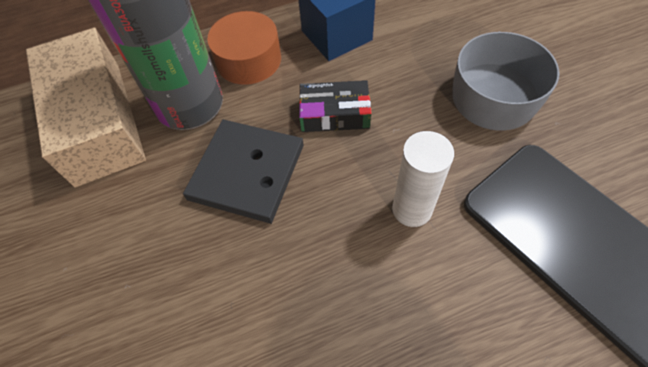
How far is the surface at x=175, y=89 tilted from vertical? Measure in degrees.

Approx. 0 deg.

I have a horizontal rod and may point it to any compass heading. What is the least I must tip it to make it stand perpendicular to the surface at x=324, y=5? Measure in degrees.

Approx. 90 deg.

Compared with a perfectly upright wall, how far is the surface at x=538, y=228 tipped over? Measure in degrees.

Approx. 90 deg.

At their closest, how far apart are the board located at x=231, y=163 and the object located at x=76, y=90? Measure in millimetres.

Approx. 43 mm.

